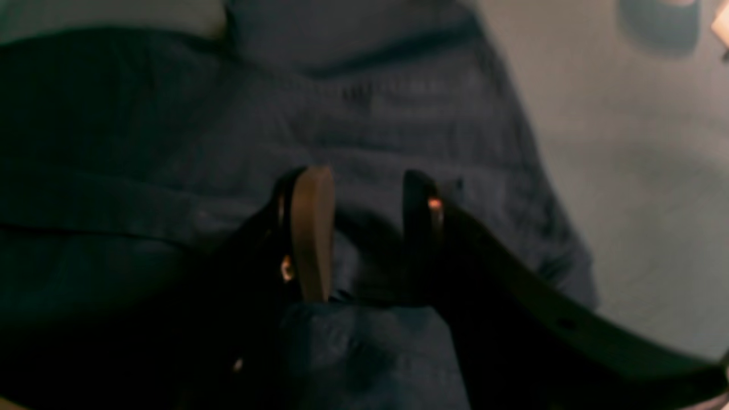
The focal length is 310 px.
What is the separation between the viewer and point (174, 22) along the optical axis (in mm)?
245

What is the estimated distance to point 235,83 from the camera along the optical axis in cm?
21.9

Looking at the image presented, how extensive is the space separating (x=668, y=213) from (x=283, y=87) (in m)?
0.25

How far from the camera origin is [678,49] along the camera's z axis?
0.655ft

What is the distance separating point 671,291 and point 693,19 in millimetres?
185

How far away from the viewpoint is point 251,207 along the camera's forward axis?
7.82 inches

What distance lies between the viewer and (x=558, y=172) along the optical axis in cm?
18.6

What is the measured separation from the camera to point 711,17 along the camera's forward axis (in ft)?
0.67

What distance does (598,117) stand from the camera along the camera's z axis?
193 millimetres

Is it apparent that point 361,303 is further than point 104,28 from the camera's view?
No

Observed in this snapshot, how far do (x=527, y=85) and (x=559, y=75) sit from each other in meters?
0.02

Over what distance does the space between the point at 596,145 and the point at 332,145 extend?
16.2 cm

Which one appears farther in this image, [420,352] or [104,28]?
[104,28]

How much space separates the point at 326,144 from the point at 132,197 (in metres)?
0.12

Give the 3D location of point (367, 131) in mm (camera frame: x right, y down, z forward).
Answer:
(2, -48, 204)

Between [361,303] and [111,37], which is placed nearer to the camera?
[361,303]

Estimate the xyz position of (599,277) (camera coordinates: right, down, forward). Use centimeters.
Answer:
(12.8, 3.9, 16.9)

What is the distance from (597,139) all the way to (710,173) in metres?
0.06

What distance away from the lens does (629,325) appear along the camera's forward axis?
16.1 centimetres

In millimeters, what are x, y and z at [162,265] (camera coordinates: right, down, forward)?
(-114, 34, 176)

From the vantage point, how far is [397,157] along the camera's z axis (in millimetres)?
198
